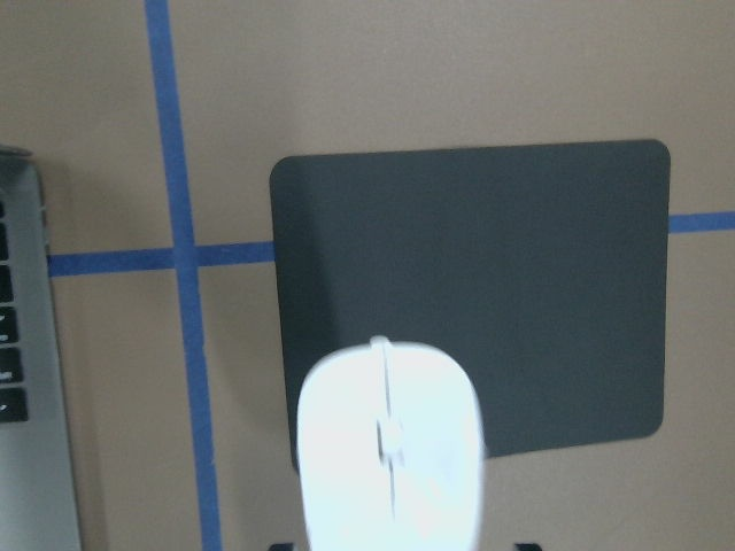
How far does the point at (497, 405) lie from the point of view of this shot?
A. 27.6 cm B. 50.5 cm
A

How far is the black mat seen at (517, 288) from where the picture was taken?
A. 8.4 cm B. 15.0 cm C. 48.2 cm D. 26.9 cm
D

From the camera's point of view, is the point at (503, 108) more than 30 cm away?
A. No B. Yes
A

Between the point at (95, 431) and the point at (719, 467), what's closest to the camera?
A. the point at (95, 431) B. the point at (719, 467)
A

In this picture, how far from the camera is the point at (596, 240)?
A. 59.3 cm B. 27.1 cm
B

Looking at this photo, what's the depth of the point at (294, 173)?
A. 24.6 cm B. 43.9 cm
A

